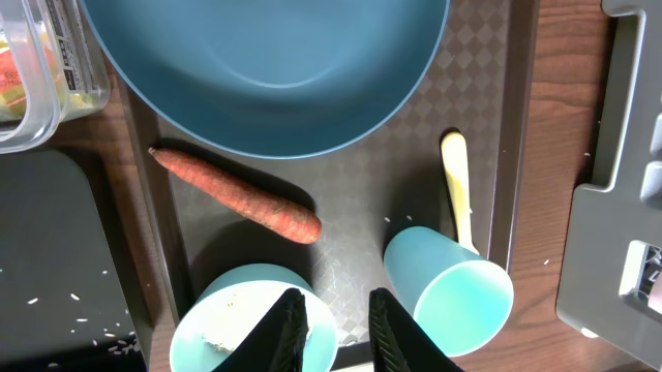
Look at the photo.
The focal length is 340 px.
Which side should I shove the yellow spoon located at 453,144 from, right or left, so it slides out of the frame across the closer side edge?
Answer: left
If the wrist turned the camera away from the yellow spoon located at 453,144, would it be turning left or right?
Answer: left
